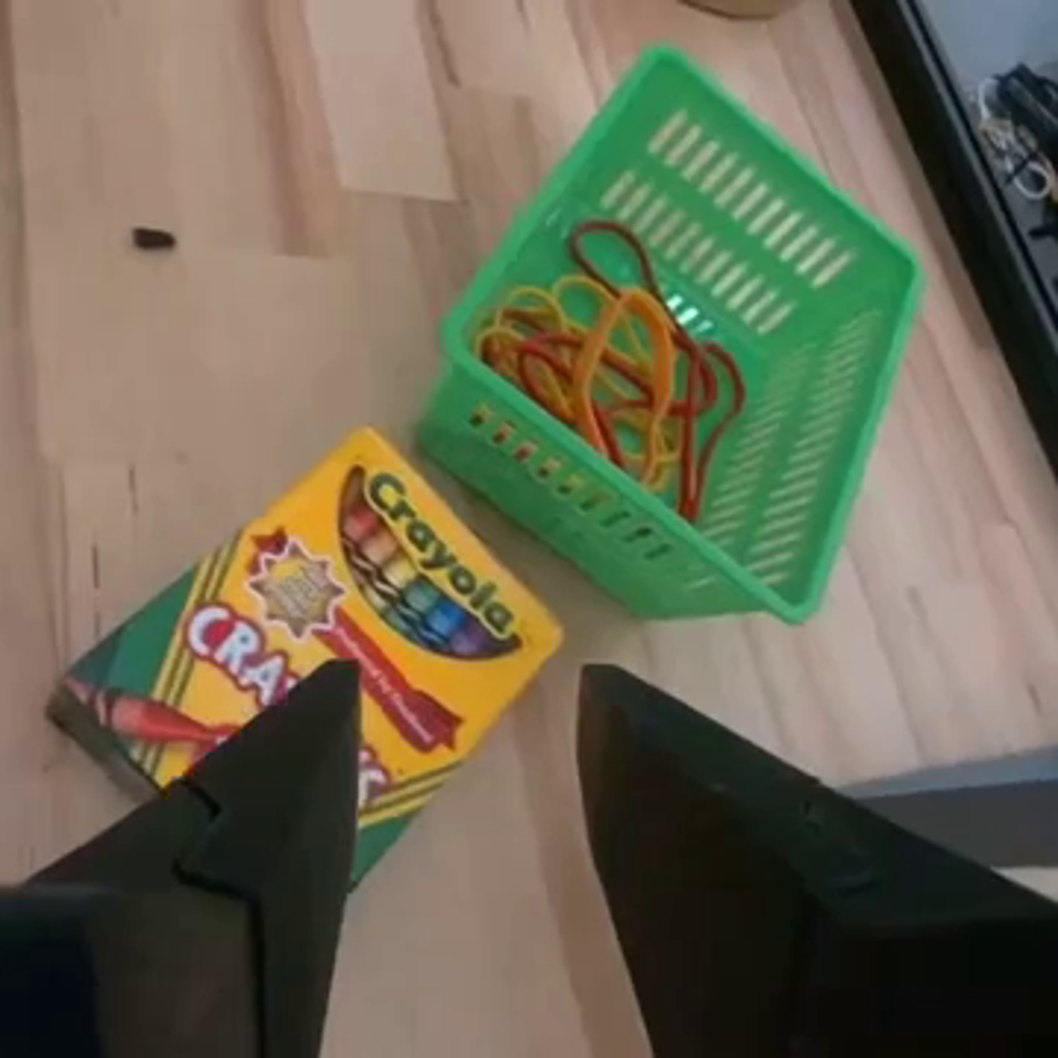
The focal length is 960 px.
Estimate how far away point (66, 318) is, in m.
0.245
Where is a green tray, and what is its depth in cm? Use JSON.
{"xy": [777, 351], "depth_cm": 33.2}
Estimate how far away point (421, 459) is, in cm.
27.1
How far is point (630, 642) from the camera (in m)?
0.276
